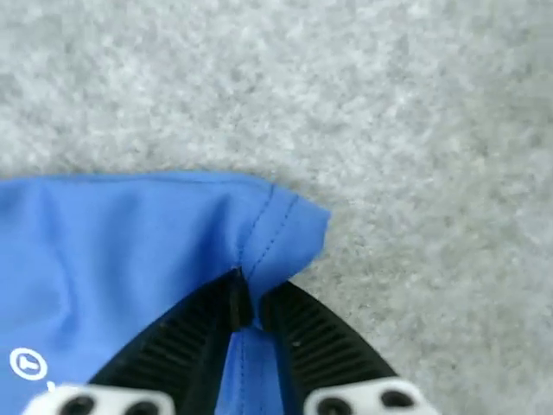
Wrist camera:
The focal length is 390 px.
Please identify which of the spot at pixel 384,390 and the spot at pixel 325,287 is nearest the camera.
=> The spot at pixel 384,390.
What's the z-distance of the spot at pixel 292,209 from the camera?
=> Around 11.2 centimeters.
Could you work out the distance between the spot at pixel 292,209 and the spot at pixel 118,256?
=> Around 5.2 centimeters.
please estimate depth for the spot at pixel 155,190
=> Around 10.8 centimeters.
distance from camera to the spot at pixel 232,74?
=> Around 10.3 centimeters.
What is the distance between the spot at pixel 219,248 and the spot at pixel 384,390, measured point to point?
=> Around 5.9 centimeters.
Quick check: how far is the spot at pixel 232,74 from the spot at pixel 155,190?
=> Around 3.7 centimeters.
